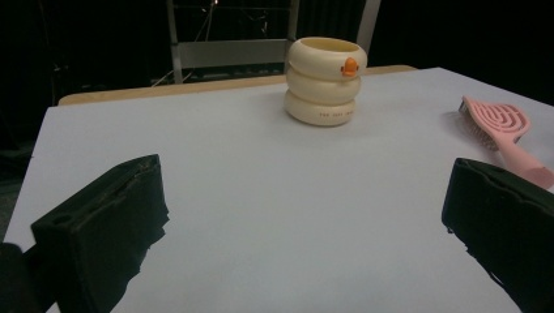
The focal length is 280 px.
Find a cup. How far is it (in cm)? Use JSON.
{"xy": [324, 80], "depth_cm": 35.0}
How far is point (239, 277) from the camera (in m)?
0.19
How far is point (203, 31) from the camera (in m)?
1.83
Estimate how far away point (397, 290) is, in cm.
19.4
